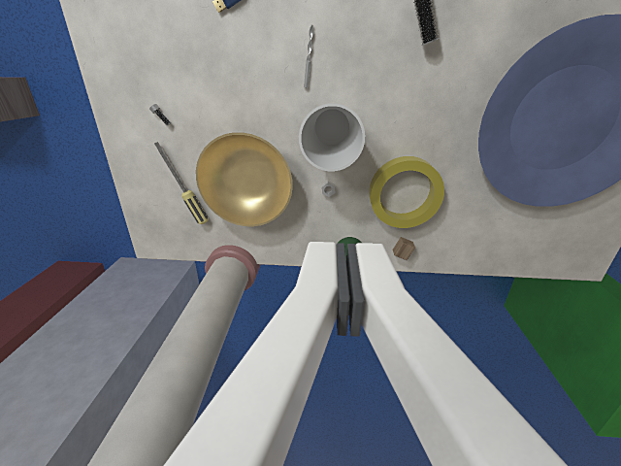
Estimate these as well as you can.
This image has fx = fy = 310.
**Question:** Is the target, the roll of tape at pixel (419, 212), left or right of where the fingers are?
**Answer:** Easy: right.

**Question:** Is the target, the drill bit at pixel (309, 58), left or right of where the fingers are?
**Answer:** Easy: left.

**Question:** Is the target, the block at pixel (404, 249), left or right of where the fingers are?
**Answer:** Easy: right.

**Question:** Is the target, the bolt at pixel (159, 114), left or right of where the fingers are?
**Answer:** Easy: left.

